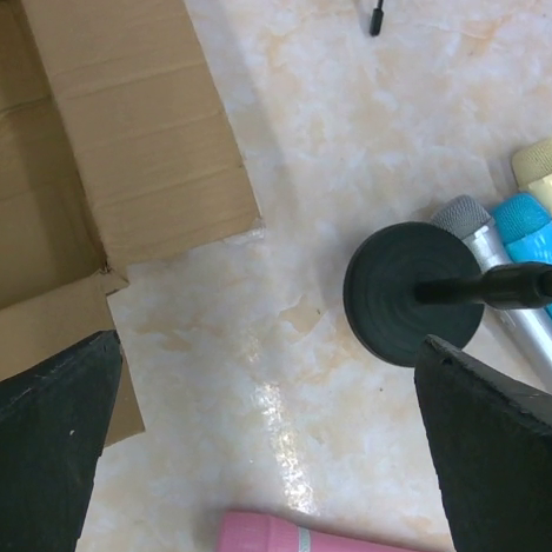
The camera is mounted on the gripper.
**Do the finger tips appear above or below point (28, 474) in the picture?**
Above.

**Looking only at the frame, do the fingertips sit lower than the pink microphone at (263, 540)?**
No.

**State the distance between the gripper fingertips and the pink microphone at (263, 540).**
29.0 centimetres.

